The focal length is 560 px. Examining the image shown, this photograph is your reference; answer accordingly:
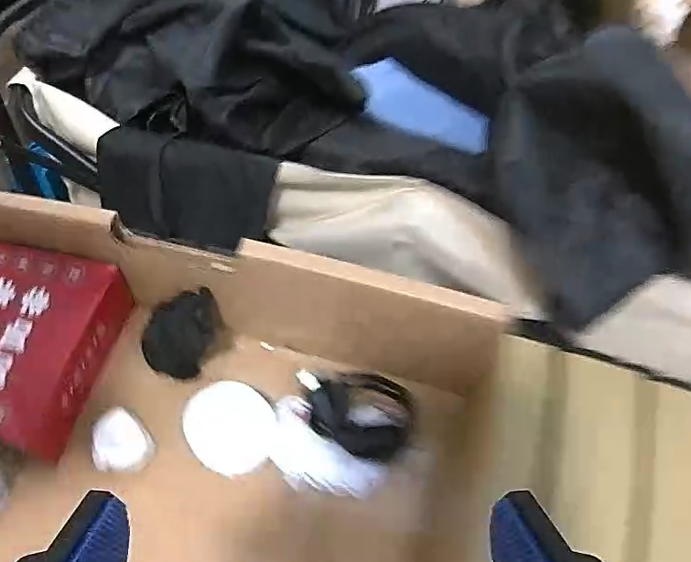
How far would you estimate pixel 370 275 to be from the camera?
0.783 feet

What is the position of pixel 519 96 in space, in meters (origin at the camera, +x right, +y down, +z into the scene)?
(0.095, -0.102, 0.287)

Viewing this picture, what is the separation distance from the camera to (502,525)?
0.102m

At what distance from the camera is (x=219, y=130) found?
38.3 cm

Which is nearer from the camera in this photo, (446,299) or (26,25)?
(446,299)

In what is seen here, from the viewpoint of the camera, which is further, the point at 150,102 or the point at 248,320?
the point at 150,102

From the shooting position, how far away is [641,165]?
10.34 inches

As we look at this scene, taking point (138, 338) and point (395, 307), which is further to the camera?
point (138, 338)

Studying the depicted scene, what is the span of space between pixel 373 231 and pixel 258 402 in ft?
0.468

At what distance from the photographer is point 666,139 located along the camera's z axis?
238 mm

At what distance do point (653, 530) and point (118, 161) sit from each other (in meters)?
0.431

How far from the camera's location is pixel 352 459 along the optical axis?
0.832ft

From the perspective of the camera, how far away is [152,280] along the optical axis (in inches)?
10.80

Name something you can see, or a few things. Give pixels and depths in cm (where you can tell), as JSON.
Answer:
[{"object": "white round lid", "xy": [226, 425], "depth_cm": 24.6}, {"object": "beige bag", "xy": [393, 231], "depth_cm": 34.4}, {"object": "open cardboard box", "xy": [402, 294], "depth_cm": 23.5}, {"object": "black cable", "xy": [361, 412]}, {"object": "red carton", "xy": [13, 349], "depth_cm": 24.5}]

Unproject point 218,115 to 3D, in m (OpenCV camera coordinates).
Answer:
(-0.087, -0.117, 0.377)

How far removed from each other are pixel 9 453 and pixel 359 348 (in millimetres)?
187

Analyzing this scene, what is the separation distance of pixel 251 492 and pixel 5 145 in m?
0.421

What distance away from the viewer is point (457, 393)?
0.267 meters
